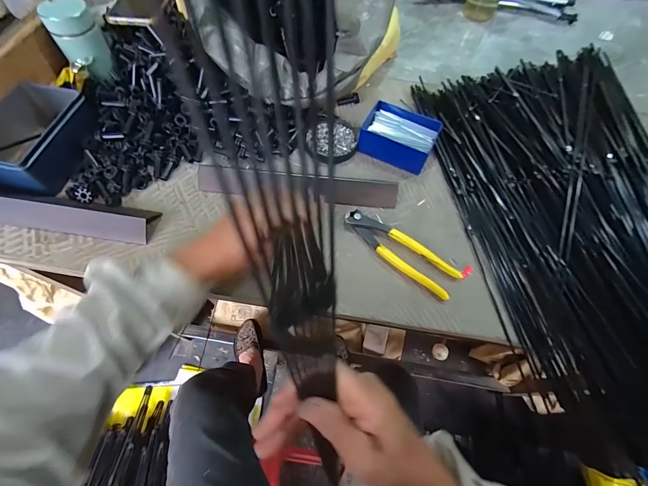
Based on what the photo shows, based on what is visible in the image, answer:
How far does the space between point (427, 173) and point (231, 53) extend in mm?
342

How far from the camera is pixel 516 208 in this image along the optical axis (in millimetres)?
413

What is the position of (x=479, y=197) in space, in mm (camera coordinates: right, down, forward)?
(226, -66, 435)

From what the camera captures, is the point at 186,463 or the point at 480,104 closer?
the point at 186,463

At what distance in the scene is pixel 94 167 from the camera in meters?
0.414

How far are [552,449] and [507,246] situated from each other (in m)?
0.934

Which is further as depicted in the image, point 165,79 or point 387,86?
point 387,86

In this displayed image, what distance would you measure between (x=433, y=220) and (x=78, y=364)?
1.376 feet

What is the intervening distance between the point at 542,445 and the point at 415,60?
1157 millimetres

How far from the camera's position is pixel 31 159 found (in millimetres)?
376

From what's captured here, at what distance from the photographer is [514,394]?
2.952 feet

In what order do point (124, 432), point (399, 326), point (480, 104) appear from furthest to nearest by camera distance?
point (124, 432), point (480, 104), point (399, 326)

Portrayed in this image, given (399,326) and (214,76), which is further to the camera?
(214,76)

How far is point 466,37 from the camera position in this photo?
68.0 centimetres

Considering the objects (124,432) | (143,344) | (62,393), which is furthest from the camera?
(124,432)

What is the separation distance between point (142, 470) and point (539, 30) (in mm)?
1517

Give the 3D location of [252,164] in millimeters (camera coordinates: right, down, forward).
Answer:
(-110, -121, 461)

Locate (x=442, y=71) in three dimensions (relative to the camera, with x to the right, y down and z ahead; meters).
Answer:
(0.241, -0.349, 0.610)

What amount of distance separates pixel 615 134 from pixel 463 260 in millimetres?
290

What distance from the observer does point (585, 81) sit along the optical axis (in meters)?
0.463

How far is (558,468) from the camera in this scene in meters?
0.892

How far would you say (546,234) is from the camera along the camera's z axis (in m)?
0.384

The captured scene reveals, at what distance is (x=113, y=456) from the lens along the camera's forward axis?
0.869m
